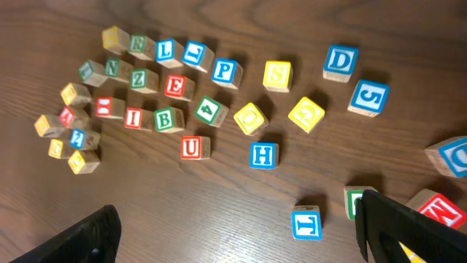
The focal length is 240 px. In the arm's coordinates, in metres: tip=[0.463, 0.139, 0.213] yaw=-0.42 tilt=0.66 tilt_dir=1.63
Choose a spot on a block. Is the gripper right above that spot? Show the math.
Block: pixel (341, 59)
Where the gripper would land: (289, 181)
Error right in the picture ≈ 0.063 m
Error up in the picture ≈ 0.136 m
Picture right, in the arm's axes = (cos(yaw), sin(yaw)) = (cos(-0.42), sin(-0.42)) = (0.913, -0.408)
Picture up, in the arm's axes = (-sin(yaw), cos(yaw)) = (0.408, 0.913)
Move = error right · picture right + error up · picture up = 0.063 · (0.913, -0.408) + 0.136 · (0.408, 0.913) = (0.113, 0.098) m
Goal = tip + move = (0.463, 0.139) + (0.113, 0.098) = (0.576, 0.237) m
Length of the move = √(0.113² + 0.098²) = 0.150 m
Lined up (within 0.02 m)? 0.150 ≥ 0.02, so no
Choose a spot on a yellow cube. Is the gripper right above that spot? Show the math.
Yellow cube: pixel (250, 119)
Where the gripper would land: (289, 181)
Error right in the picture ≈ -0.041 m
Error up in the picture ≈ 0.076 m
Picture right, in the arm's axes = (cos(yaw), sin(yaw)) = (cos(-0.42), sin(-0.42)) = (0.913, -0.408)
Picture up, in the arm's axes = (-sin(yaw), cos(yaw)) = (0.408, 0.913)
Move = error right · picture right + error up · picture up = -0.041 · (0.913, -0.408) + 0.076 · (0.408, 0.913) = (-0.006, 0.086) m
Goal = tip + move = (0.463, 0.139) + (-0.006, 0.086) = (0.457, 0.225) m
Length of the move = √((-0.006)² + 0.086²) = 0.086 m
Lined up (within 0.02 m)? 0.086 ≥ 0.02, so no
